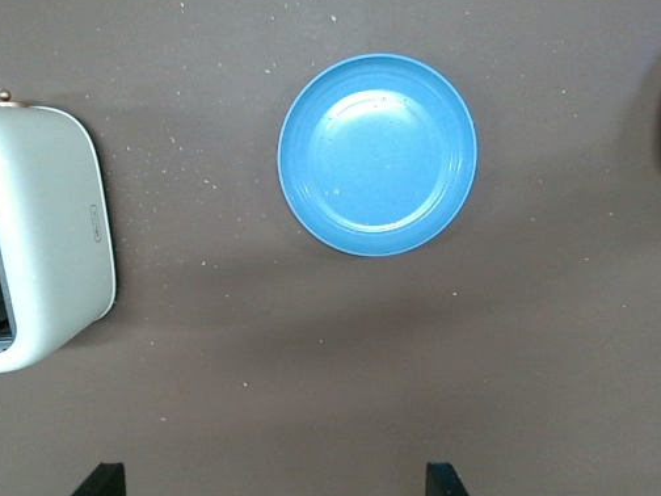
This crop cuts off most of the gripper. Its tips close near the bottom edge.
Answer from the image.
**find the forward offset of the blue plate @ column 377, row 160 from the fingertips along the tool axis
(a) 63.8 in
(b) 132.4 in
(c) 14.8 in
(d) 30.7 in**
(c) 14.8 in

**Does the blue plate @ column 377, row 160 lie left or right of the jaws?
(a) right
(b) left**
(a) right

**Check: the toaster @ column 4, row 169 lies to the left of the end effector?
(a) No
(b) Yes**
(b) Yes

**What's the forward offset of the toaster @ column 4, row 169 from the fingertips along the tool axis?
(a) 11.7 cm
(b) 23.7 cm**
(b) 23.7 cm

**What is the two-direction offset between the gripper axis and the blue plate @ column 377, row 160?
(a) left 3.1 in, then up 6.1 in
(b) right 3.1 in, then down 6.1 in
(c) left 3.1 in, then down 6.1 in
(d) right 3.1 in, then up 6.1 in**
(d) right 3.1 in, then up 6.1 in

